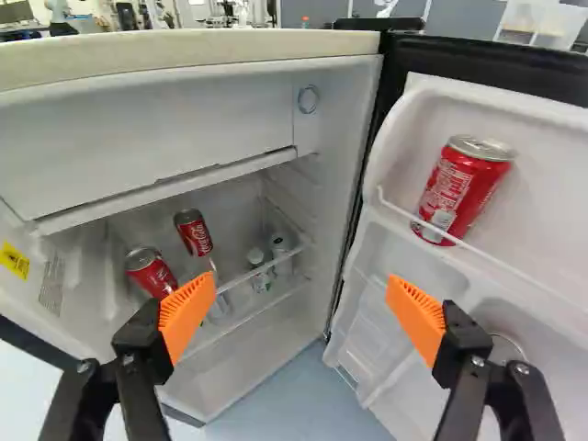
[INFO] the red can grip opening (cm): 5.4
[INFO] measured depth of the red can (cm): 19.6
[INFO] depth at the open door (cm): 20.0
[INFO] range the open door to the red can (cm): 9.8
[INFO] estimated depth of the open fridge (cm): 22.9
